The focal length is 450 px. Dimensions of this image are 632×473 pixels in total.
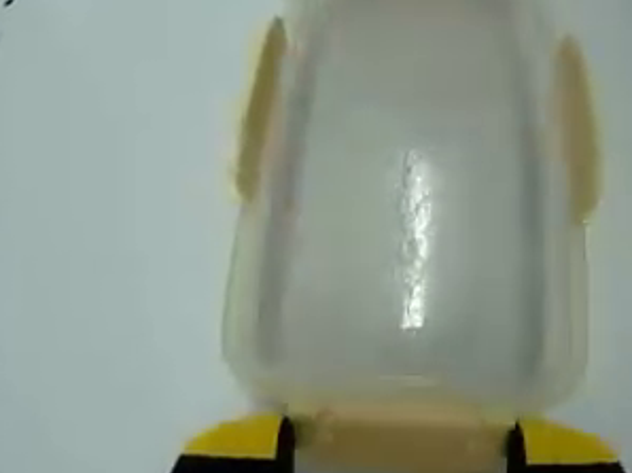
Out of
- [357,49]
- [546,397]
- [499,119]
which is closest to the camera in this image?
[546,397]

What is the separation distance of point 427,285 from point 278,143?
85mm

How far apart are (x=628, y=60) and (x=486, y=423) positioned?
0.650 feet

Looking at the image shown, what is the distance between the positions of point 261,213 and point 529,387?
4.71 inches

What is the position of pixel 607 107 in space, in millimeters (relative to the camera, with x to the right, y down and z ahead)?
(136, -61, 173)

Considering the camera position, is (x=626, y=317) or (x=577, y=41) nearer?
(x=626, y=317)

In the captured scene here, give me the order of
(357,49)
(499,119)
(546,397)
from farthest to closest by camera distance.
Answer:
1. (357,49)
2. (499,119)
3. (546,397)

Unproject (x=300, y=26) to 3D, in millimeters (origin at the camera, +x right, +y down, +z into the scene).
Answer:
(-11, -102, 204)

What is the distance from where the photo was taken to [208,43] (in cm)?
21.8

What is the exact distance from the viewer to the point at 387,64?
185 mm

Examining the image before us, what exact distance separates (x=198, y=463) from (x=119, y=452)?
0.369 ft

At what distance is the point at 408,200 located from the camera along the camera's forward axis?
0.164 meters

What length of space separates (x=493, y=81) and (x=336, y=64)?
0.070 metres

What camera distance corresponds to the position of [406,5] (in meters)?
0.196

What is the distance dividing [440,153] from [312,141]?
51mm

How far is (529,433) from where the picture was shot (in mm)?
89

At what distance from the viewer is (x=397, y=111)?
6.96 inches

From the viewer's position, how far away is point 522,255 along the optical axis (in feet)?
0.494

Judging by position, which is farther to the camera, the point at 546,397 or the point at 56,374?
the point at 56,374

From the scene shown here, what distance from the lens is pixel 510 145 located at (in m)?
0.164

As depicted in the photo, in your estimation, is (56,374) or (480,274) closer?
(480,274)

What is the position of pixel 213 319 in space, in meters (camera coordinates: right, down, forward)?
(-0.042, 0.033, 0.177)

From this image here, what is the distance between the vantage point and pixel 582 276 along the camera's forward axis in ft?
0.507
